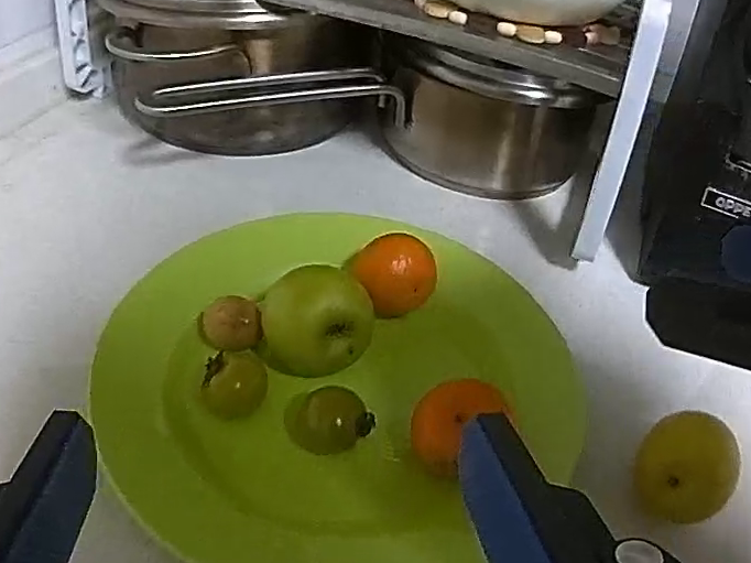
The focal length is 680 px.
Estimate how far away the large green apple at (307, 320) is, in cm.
29.8
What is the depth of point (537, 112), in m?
0.385
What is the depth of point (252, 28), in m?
0.389
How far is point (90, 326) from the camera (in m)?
0.339
